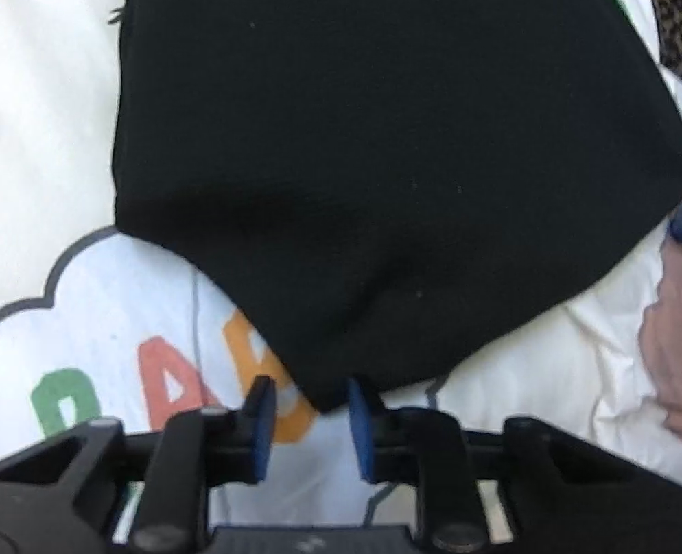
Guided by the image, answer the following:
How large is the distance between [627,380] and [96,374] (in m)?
0.24

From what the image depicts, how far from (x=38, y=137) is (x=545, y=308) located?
0.21 m

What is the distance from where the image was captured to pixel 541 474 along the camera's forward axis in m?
0.07

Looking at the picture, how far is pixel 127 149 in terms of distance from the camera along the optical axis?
149 millimetres

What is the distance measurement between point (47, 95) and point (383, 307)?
0.455ft

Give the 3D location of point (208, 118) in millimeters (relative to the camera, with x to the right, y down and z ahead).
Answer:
(-43, -51, 154)

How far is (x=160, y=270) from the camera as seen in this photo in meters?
0.15

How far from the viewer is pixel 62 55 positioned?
0.15 meters

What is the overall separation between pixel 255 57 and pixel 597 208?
17.0cm

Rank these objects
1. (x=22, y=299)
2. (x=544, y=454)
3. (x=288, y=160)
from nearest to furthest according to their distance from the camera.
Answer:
(x=544, y=454)
(x=22, y=299)
(x=288, y=160)

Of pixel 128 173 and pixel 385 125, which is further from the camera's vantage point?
pixel 385 125

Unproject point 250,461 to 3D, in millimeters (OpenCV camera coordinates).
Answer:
(-16, 34, 88)

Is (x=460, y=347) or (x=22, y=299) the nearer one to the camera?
(x=22, y=299)

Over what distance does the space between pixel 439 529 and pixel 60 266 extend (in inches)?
5.24

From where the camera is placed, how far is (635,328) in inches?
9.35

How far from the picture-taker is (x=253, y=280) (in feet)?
0.53

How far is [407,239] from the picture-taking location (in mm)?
176

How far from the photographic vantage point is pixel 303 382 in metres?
0.16

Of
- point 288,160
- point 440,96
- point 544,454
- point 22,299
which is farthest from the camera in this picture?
point 440,96

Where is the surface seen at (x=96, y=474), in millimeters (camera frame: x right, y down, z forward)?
(-39, 32, 70)

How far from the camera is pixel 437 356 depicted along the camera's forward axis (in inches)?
7.04

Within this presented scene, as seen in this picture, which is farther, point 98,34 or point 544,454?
point 98,34

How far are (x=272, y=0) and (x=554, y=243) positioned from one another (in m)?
0.15
